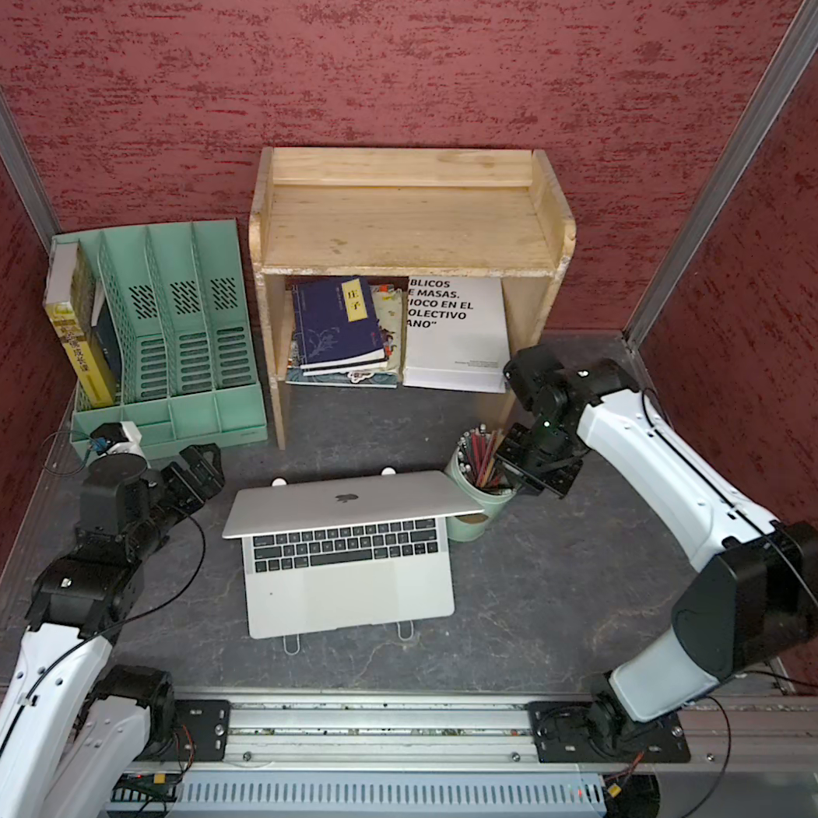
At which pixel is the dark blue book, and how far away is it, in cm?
(336, 322), 90.8 cm
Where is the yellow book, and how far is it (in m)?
(69, 296), 0.912 m
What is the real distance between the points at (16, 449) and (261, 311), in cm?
55.6
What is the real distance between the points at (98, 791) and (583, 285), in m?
1.142
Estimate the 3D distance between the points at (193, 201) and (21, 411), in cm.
48.0
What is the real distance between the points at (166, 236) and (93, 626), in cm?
74.9
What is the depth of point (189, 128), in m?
0.919
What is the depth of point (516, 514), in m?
0.963
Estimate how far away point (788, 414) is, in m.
0.863
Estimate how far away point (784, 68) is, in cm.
82.5
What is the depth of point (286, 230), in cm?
76.2
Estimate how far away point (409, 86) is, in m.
0.866
